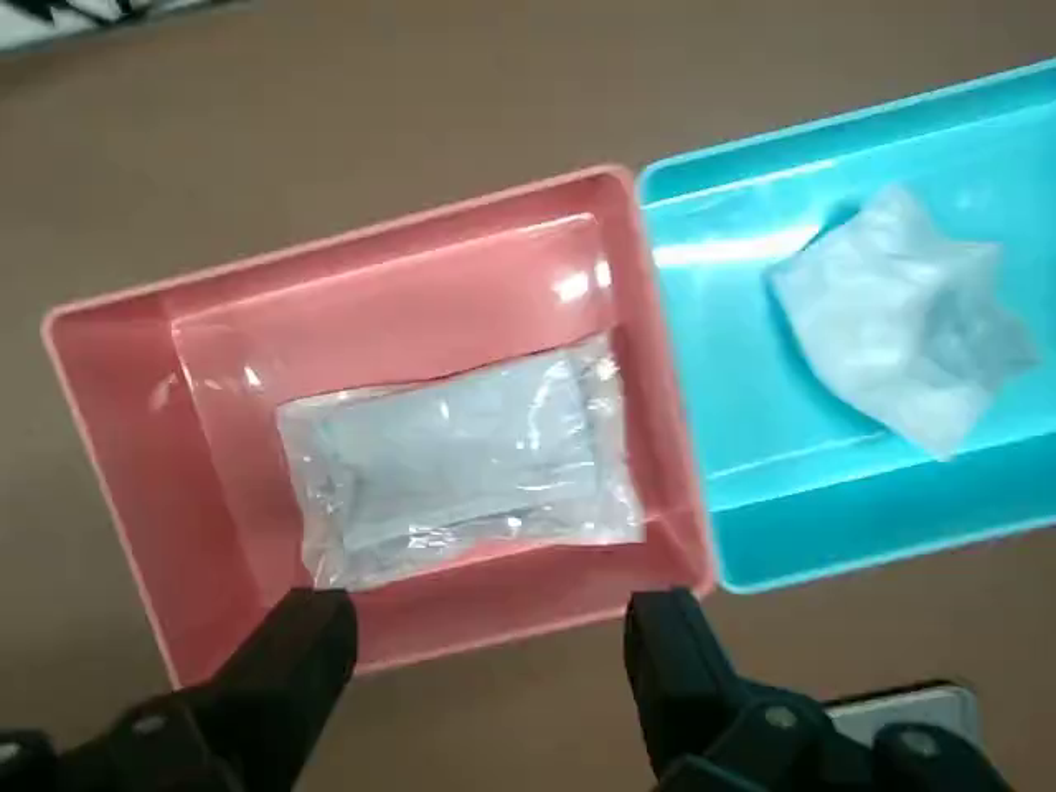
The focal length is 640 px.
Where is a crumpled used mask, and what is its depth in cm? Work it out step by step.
Pixel: (900, 337)
Endpoints: (820, 231), (998, 396)
Size in the image = sqrt((998 - 820)**2 + (396 - 231)**2) = 243 px
Real size ~ 14.8 cm
Distance from the camera = focal length * real size / size in the image = 640 * 14.8 / 243 = 39.0 cm
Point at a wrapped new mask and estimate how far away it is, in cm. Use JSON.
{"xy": [461, 467], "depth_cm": 42.1}
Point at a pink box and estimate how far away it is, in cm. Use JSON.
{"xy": [396, 314], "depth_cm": 43.3}
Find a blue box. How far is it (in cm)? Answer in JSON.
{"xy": [741, 282], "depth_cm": 43.1}
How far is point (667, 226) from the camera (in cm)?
42.5
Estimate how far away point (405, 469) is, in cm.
42.2
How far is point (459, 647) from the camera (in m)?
0.36
